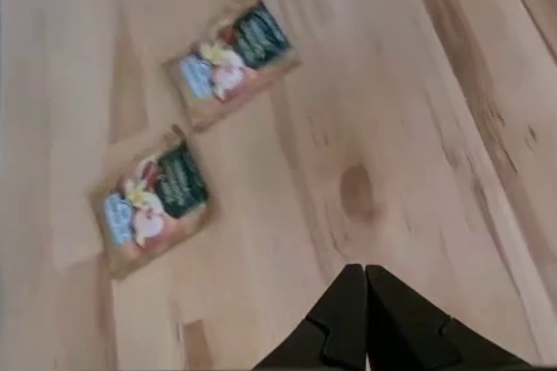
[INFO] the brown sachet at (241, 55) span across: 7 centimeters
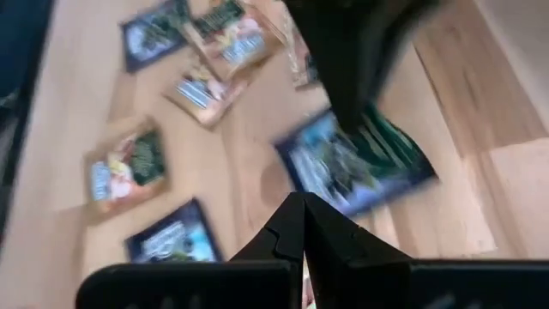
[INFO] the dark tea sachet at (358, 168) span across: 7 centimeters
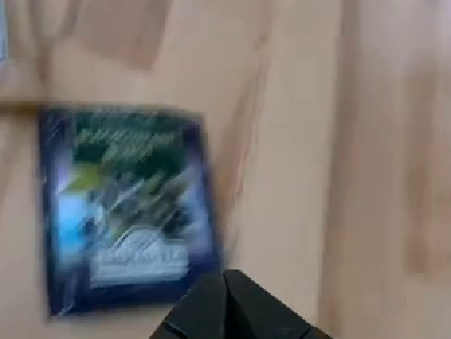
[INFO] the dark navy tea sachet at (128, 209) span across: 6 centimeters
